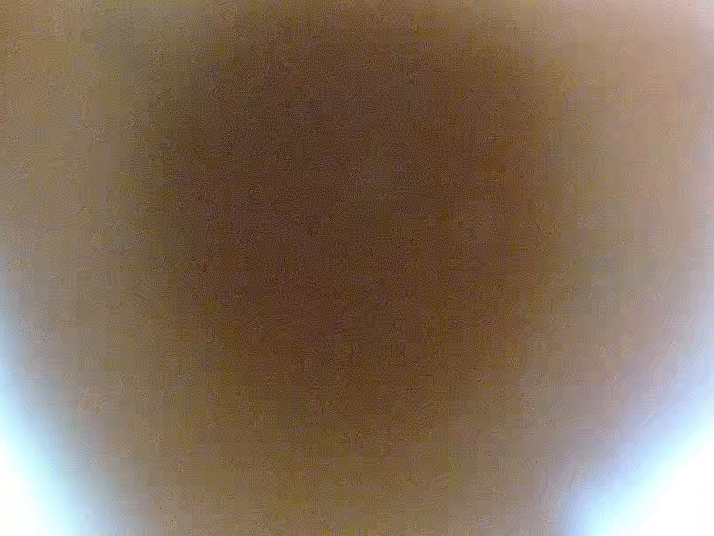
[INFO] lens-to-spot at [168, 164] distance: 2.6 cm
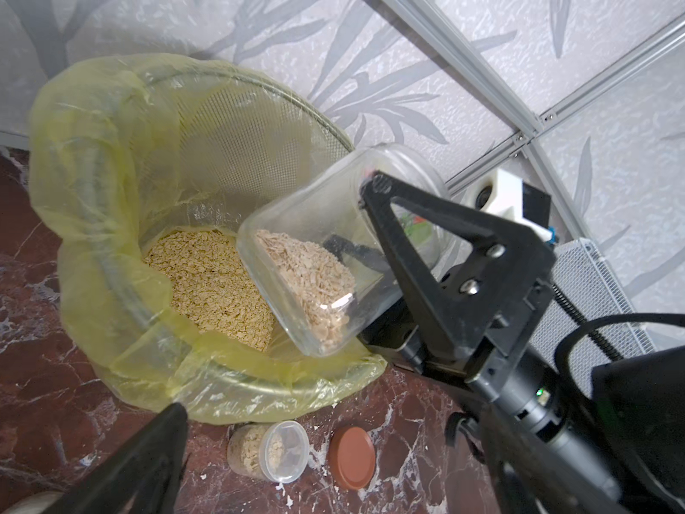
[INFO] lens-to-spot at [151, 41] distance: 33.5 cm
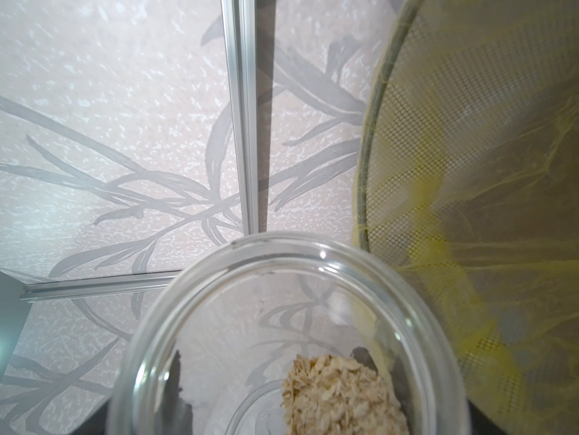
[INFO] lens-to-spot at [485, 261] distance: 21.3 cm
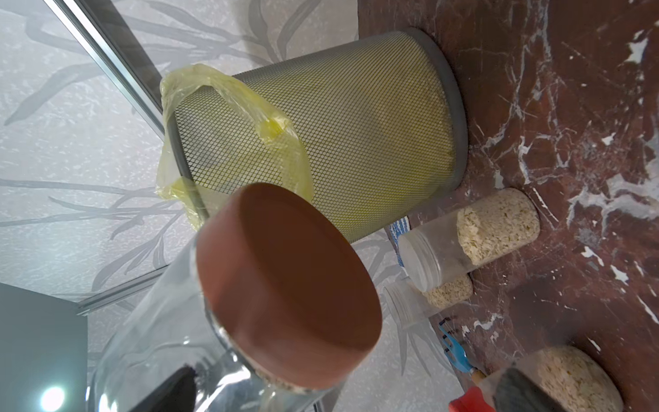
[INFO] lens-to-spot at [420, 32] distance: 33.8 cm
